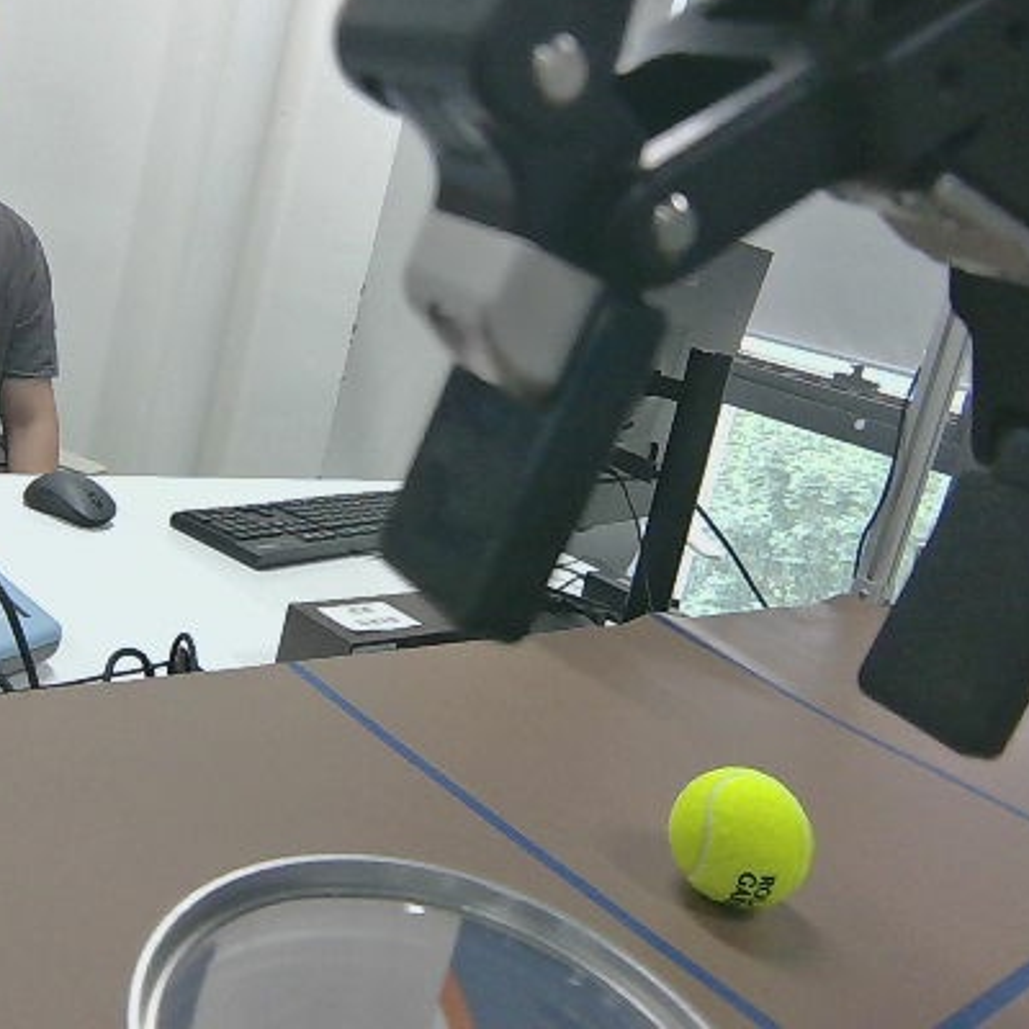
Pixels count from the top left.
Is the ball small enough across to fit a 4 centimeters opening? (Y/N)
N
